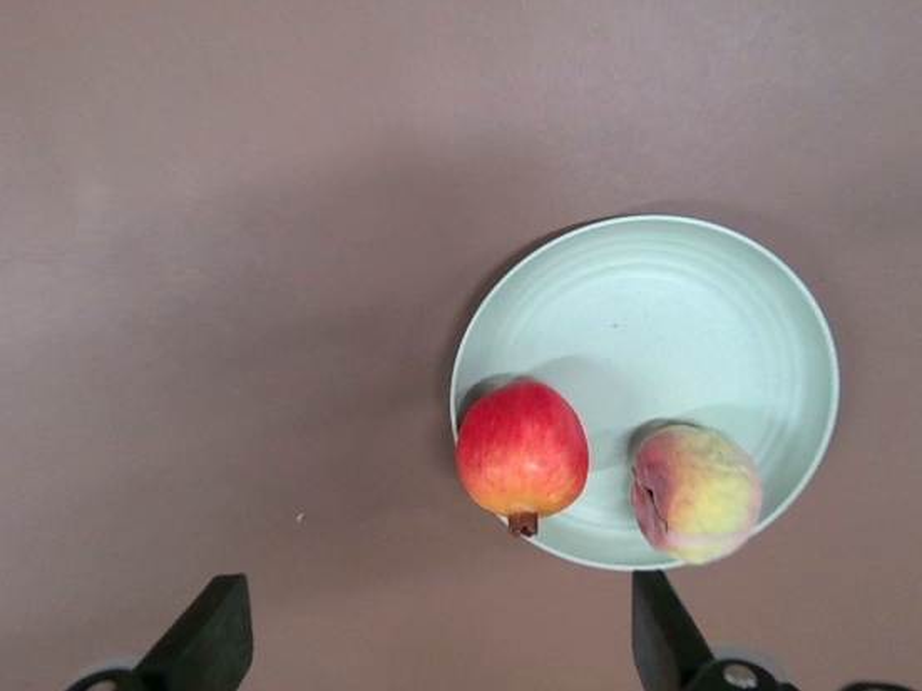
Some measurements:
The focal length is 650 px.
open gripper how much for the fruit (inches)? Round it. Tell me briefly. In reality, the fruit is 3 in wide.
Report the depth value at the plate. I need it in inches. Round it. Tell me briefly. From the viewpoint of this photo, the plate is 15 in away.
